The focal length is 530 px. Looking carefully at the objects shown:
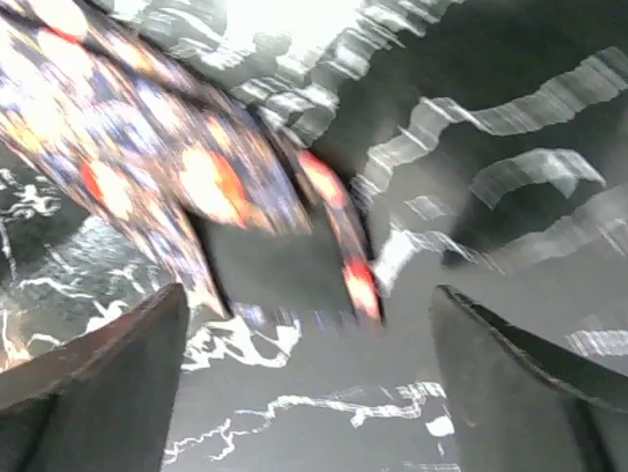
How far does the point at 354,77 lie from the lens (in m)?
0.133

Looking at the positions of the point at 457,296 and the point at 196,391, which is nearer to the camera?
the point at 457,296

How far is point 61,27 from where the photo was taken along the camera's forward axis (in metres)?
0.154

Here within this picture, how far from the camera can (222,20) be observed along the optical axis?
0.136 meters

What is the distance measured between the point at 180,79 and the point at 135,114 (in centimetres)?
2.2

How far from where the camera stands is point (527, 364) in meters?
0.089

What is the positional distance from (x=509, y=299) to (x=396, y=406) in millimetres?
71

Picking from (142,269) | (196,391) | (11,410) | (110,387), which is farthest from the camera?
(196,391)

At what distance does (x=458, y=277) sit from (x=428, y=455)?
0.094m

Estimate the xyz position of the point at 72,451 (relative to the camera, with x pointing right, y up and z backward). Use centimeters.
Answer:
(-3.5, -3.1, -7.7)

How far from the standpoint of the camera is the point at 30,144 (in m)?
0.186

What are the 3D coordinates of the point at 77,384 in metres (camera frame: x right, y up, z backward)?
(-0.036, -0.023, -0.080)

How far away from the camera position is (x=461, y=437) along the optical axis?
0.120 metres

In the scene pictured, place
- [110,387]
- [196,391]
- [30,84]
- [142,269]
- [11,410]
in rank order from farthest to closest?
1. [196,391]
2. [142,269]
3. [30,84]
4. [110,387]
5. [11,410]

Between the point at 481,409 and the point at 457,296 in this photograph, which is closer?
the point at 481,409

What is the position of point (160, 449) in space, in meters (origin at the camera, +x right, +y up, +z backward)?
(-0.035, -0.049, -0.121)

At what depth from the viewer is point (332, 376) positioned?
0.205 meters

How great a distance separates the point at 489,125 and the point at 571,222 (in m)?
0.034

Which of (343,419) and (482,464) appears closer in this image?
(482,464)

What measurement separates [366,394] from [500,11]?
0.473 feet

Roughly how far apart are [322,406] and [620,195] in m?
0.141

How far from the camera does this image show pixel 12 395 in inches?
2.91

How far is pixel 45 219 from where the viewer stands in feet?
0.689
